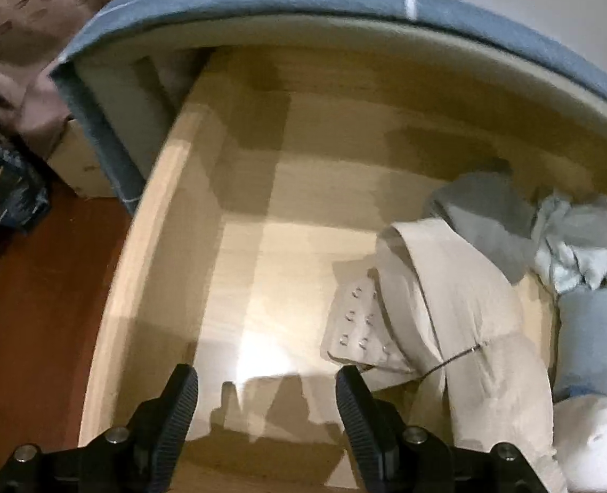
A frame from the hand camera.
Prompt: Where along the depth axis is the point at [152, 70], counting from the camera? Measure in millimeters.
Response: It's about 137 mm away.

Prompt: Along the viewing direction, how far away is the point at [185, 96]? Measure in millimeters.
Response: 171 mm.

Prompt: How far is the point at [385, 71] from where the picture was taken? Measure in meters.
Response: Somewhere near 0.218 m.

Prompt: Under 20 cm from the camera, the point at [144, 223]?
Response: Yes.

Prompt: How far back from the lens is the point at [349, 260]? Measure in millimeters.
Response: Somewhere near 199 mm.

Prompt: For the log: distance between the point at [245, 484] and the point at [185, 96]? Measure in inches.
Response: Approximately 8.5 in.

